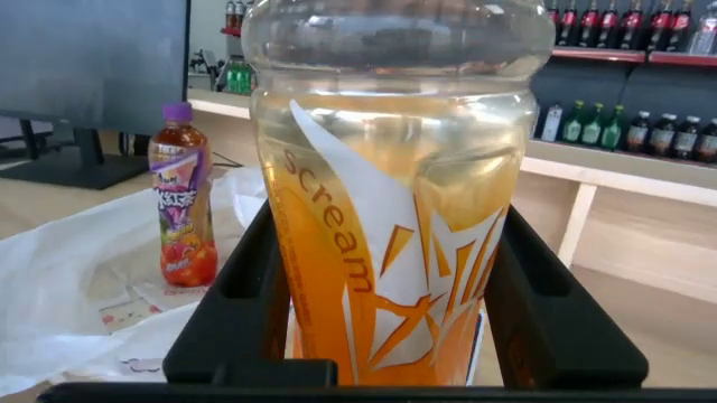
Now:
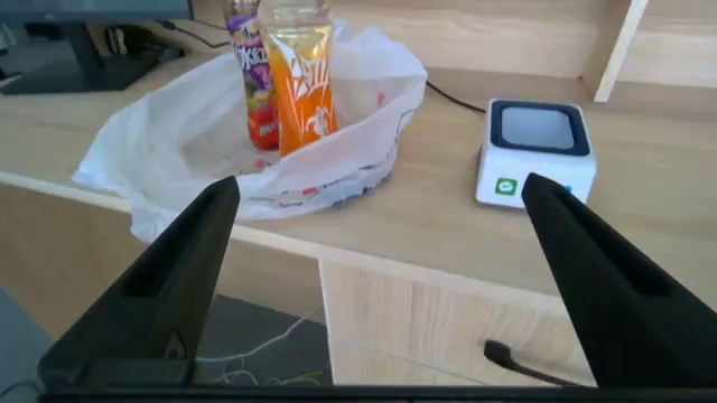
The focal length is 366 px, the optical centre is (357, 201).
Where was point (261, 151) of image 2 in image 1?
[171, 286]
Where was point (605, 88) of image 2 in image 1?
hidden
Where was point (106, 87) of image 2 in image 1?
[88, 186]
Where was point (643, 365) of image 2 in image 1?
on the gripper
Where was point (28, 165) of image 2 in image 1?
out of view
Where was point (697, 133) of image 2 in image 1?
[654, 356]
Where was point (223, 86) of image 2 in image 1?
[154, 214]
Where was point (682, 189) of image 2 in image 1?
out of view
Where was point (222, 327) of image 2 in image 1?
out of view
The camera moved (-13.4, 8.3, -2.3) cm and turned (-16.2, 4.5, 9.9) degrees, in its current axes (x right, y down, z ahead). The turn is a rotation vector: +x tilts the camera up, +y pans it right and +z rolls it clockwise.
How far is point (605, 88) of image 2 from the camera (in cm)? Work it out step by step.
In image 1: hidden, so can't triangulate
Depth ≈ 54.9 cm
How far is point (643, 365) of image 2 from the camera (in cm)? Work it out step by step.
In image 1: it moves with the camera, so can't triangulate
Depth ≈ 7.0 cm
